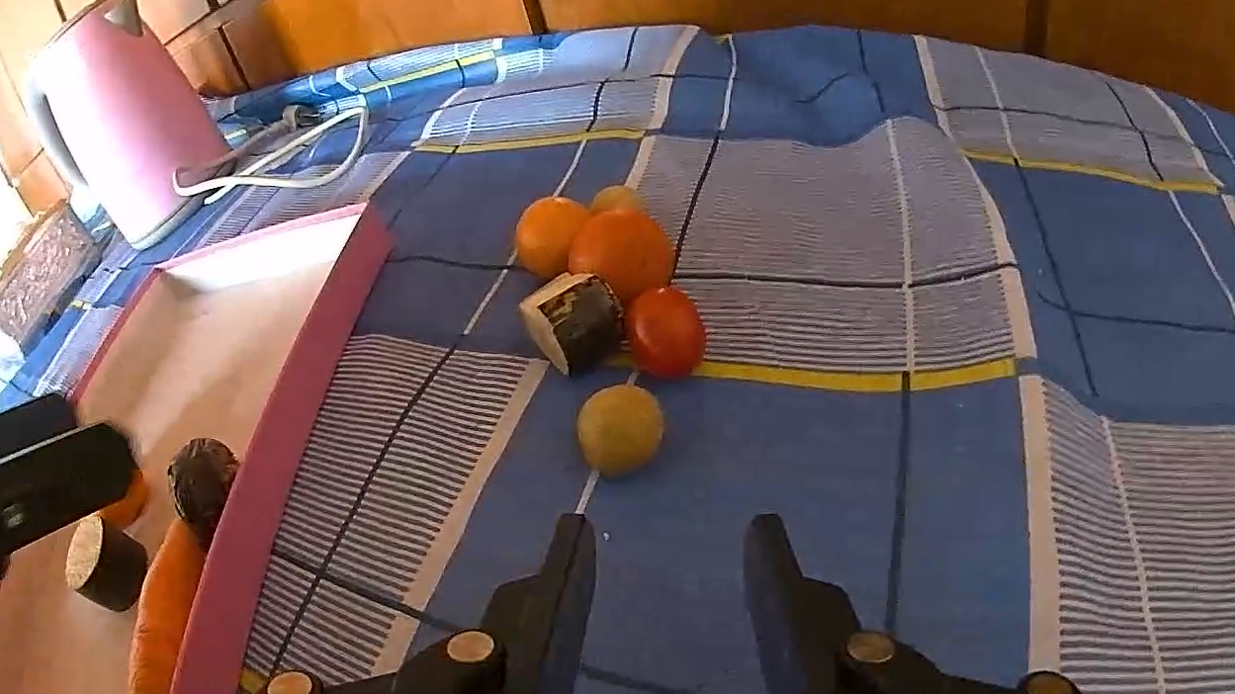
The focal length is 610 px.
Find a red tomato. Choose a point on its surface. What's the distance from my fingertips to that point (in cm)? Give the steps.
Where the fingertips would meet: pixel (674, 535), depth ≈ 12.9 cm
Red tomato: pixel (667, 336), depth ≈ 19.8 cm
Ahead = object depth - fingertip depth = 19.8 - 12.9 = 6.9 cm
Right of the fingertips ≈ -0.1 cm
Down from the fingertips ≈ -4.7 cm
Straight-line distance = √(ahead² + right² + down²) = √(6.9² + (-0.1)² + (-4.7)²) = 8.3 cm
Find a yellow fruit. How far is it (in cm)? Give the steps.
Position in the image: (618, 421)
Edges: (579, 444), (662, 414)
Size in pixels = √((662 - 579)² + (444 - 414)²) = 88 px
Actual size ≈ 2.6 cm
Depth = focal length · actual size / size in pixels = 610 · 2.6 / 88 = 18.0 cm
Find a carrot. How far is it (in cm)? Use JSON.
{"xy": [178, 564], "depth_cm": 15.0}
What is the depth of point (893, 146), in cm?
26.1
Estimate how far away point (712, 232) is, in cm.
25.7
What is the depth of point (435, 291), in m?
0.264
